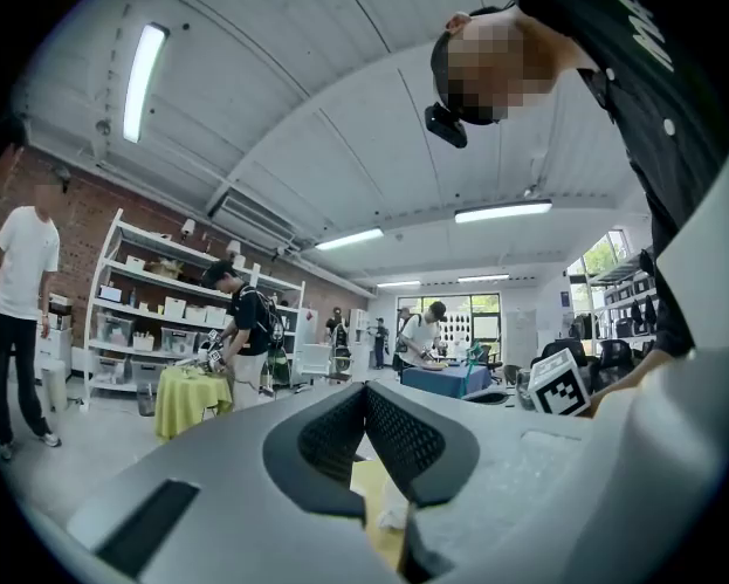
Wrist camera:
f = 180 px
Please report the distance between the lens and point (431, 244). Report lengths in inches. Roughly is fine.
133 in
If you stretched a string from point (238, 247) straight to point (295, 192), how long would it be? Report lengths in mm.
1200 mm
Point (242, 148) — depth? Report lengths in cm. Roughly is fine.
145 cm
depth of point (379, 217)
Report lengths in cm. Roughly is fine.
272 cm
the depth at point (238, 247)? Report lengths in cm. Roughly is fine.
233 cm
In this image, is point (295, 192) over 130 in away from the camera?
No
